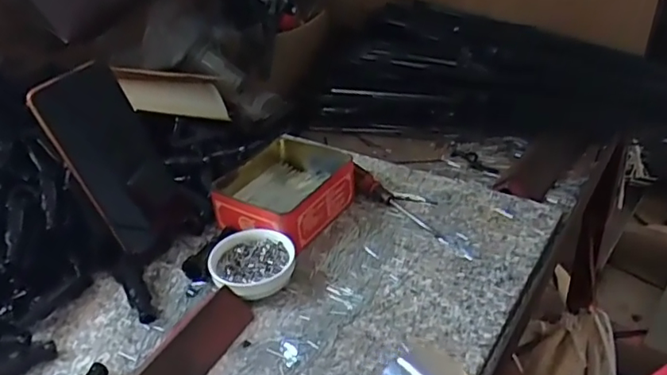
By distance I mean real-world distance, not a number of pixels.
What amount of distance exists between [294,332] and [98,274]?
20.4 cm

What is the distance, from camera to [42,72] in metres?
0.666

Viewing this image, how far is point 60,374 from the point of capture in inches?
16.63

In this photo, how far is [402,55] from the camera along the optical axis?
2.688ft

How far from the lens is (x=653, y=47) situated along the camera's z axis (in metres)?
0.723

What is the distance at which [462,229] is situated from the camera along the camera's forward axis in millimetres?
541

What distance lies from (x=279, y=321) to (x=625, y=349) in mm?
1069

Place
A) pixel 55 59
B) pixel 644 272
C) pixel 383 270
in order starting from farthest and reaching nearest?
1. pixel 644 272
2. pixel 55 59
3. pixel 383 270

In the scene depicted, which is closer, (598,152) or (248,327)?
(248,327)

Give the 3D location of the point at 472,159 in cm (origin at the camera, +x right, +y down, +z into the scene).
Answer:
(17.3, -3.5, 69.9)

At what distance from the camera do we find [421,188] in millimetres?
602

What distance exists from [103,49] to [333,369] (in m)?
0.485

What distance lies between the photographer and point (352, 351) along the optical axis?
42.3 cm

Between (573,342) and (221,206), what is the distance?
2.046ft

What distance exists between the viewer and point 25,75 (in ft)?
2.177

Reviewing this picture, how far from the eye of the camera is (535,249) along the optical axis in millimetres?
509

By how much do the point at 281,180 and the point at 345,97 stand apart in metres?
0.230

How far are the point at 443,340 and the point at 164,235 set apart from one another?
0.291 meters

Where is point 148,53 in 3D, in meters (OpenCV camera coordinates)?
(-0.232, -0.168, 0.702)

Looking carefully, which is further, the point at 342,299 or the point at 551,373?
the point at 551,373

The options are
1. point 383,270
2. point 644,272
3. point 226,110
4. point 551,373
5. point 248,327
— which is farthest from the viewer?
point 644,272

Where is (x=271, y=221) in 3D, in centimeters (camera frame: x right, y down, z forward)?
(-5.5, 3.0, 50.5)
